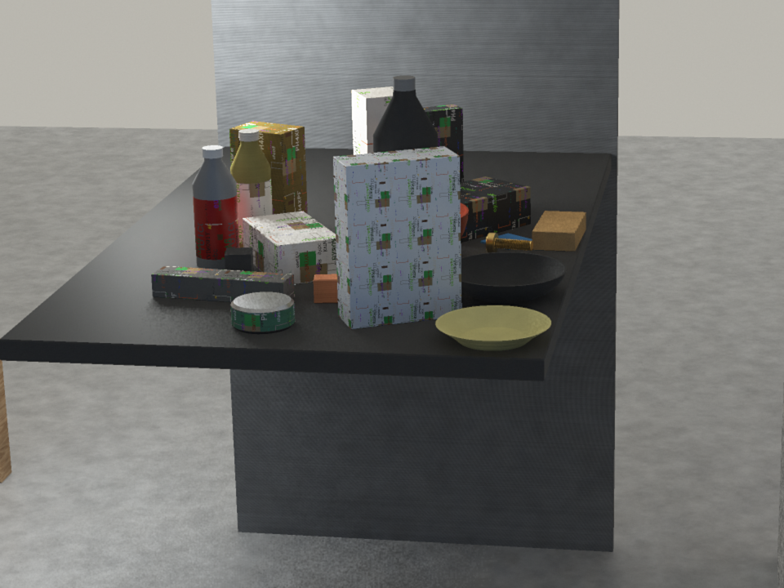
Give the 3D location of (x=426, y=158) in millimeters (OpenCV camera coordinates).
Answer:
(45, -177, 2567)

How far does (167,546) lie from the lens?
3853mm

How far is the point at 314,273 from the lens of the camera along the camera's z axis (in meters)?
2.813

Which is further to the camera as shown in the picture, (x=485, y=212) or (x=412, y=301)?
(x=485, y=212)

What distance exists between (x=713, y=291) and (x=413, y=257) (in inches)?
114.81

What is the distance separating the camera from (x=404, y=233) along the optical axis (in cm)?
258.6

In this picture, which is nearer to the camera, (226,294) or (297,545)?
(226,294)

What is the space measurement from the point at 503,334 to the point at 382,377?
4.008ft

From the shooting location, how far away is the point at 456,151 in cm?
315.6

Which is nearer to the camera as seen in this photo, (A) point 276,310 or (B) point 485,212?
(A) point 276,310

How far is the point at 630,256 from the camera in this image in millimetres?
5748

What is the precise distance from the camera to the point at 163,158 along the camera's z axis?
7108 millimetres

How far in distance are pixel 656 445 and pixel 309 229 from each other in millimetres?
1661

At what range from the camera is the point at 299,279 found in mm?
2807

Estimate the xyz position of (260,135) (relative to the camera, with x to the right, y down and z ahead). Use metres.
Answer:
(-0.202, -0.242, 2.997)

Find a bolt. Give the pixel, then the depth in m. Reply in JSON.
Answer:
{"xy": [506, 243], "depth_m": 2.923}

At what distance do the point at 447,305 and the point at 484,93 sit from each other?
1.007m

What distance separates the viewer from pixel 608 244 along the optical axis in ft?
11.821
